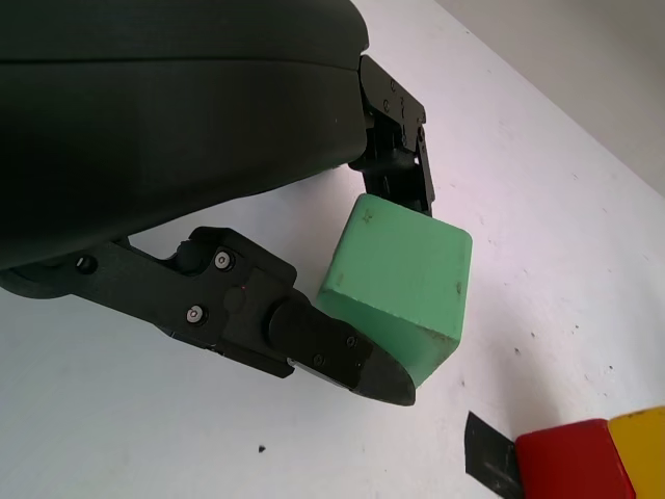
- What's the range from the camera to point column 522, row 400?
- Maybe 22.1 cm.
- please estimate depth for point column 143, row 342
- 14.5 cm, roughly.
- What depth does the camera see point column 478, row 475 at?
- 18.6 cm, roughly.
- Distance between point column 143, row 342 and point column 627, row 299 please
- It's about 35.4 cm.
